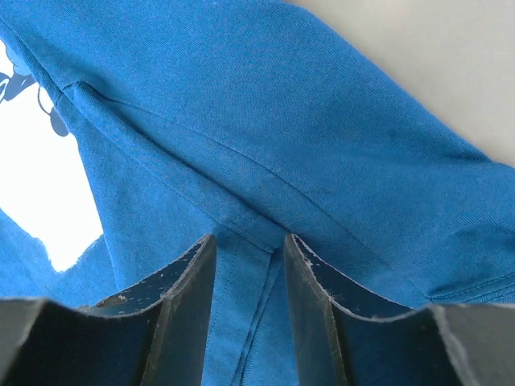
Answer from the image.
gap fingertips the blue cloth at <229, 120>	56 millimetres
